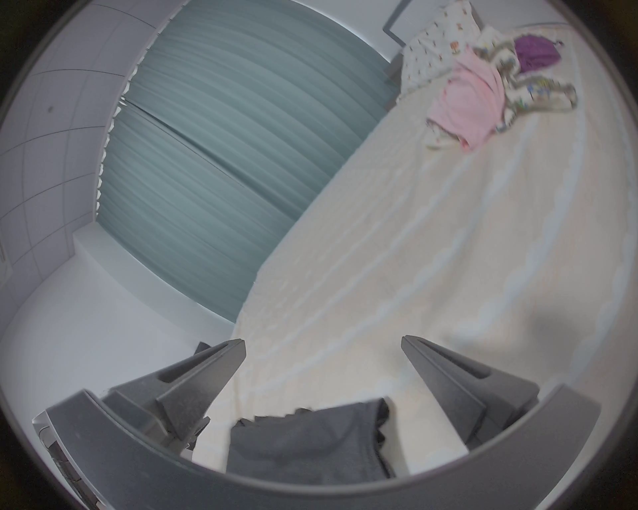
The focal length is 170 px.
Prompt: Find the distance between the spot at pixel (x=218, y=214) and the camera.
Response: Approximately 1.49 m

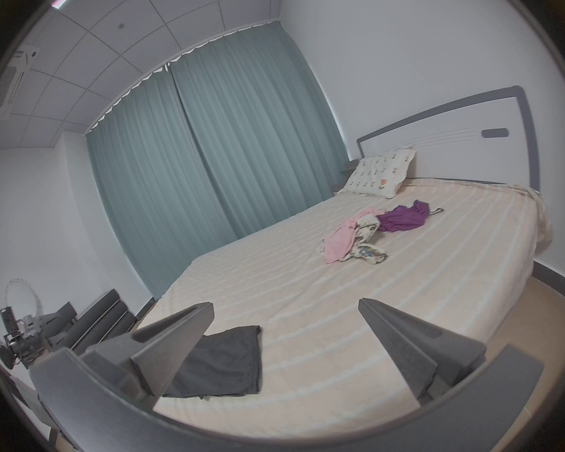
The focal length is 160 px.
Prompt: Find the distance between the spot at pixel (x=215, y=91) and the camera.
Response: Approximately 1.42 m

